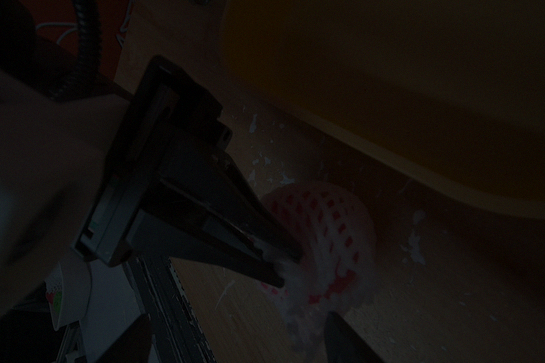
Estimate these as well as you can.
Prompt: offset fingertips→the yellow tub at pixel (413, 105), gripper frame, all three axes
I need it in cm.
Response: Right by 11.7 cm; up by 7.1 cm; forward by 10.1 cm

